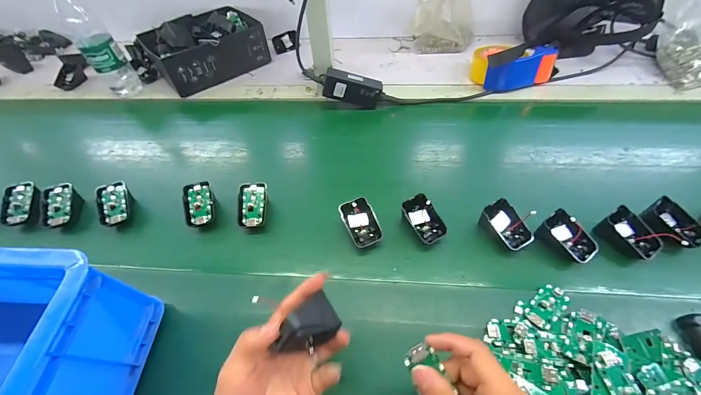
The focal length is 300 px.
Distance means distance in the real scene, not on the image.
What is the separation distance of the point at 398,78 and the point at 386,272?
0.474 metres

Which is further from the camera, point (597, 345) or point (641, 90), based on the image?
point (641, 90)

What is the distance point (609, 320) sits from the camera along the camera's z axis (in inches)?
14.03

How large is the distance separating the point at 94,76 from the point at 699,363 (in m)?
1.229

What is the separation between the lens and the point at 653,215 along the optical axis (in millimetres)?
406

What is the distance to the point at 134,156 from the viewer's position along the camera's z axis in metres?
0.584

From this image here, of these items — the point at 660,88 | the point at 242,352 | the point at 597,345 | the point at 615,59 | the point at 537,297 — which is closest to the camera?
the point at 242,352

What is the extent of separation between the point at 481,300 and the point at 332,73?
0.468 m

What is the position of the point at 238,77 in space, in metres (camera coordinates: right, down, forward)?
(-0.270, -0.289, 0.727)

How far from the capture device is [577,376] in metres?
0.322

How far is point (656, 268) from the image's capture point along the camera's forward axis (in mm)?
403

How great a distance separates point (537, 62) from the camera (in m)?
0.603

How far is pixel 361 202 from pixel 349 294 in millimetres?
131

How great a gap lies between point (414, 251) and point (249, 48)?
2.028 feet

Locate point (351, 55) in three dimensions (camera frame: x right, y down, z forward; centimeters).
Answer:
(0.2, -36.7, 77.5)

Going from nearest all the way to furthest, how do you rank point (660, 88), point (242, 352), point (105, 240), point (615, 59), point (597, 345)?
1. point (242, 352)
2. point (597, 345)
3. point (105, 240)
4. point (660, 88)
5. point (615, 59)

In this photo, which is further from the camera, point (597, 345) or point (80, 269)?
point (597, 345)

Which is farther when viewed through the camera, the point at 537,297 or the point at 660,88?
the point at 660,88

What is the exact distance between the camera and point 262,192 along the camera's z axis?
0.473 m

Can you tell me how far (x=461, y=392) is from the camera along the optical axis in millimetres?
269

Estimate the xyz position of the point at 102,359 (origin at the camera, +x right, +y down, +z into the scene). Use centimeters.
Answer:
(-24.5, 16.0, 29.7)

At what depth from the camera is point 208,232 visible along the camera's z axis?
1.563 feet

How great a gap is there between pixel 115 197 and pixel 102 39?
39.1 cm
